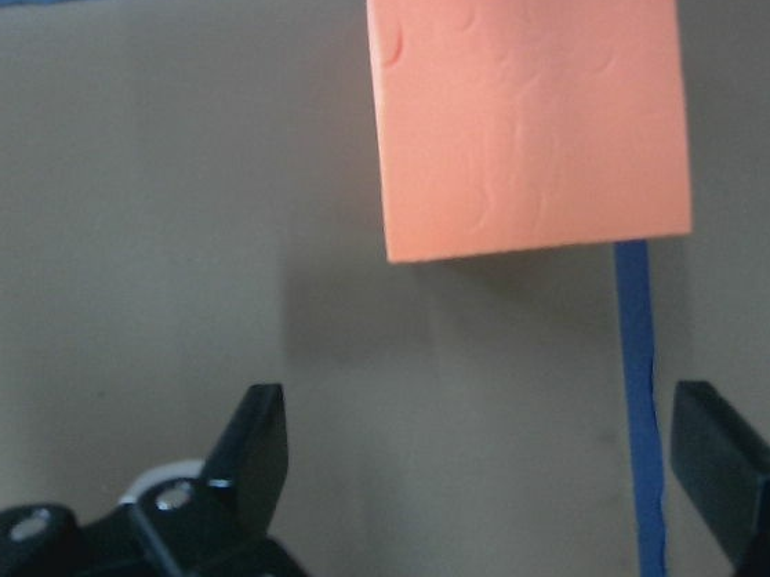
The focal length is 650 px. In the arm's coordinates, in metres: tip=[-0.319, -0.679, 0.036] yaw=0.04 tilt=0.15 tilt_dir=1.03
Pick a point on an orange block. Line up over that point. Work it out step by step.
Orange block: at (527, 86)
Spot straight below the gripper: (463, 366)
Gap right in the picture ≈ 0.007 m
Gap up in the picture ≈ 0.072 m
Picture right, in the arm's axes = (cos(yaw), sin(yaw)) = (cos(0.04), sin(0.04)) = (0.999, 0.040)
Picture up, in the arm's axes = (-sin(yaw), cos(yaw)) = (-0.040, 0.999)
Move = gap right * picture right + gap up * picture up = 0.007 * (0.999, 0.040) + 0.072 * (-0.040, 0.999) = (0.004, 0.072) m
Goal = tip + move = (-0.319, -0.679) + (0.004, 0.072) = (-0.315, -0.607) m
Distance to move = sqrt(0.004^2 + 0.072^2) = 0.072 m
Lined up already (within 0.02 m)? 0.072 >= 0.02, so no
